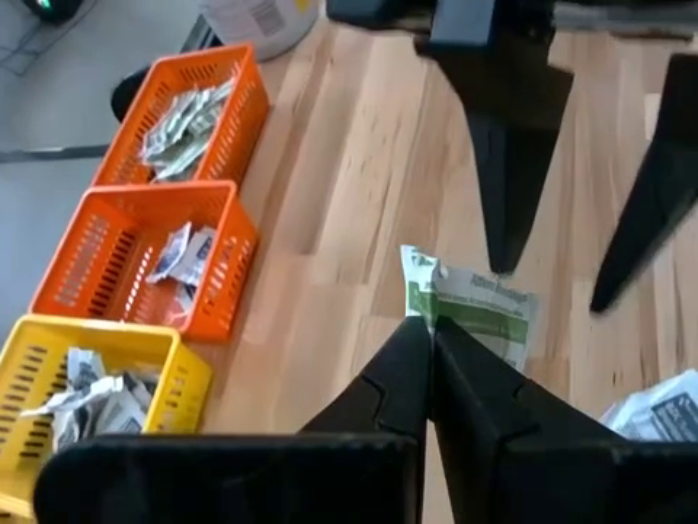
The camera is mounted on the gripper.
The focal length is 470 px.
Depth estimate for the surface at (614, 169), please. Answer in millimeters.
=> 292
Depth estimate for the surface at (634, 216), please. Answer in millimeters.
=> 117
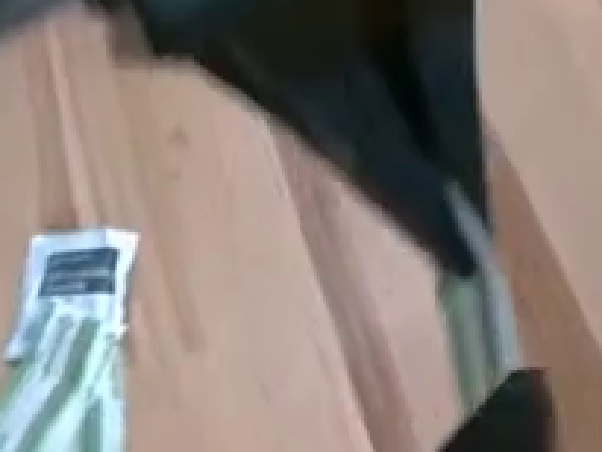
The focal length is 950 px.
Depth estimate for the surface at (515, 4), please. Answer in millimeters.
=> 418
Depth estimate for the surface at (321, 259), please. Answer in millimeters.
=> 383
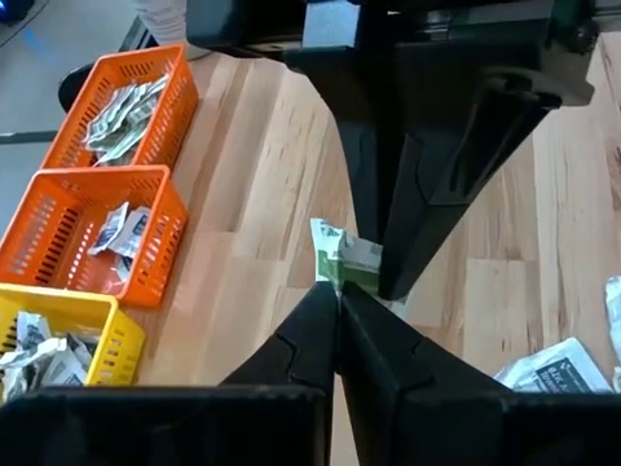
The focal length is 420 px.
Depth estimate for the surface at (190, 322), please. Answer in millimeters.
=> 324
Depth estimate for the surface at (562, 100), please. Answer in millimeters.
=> 117
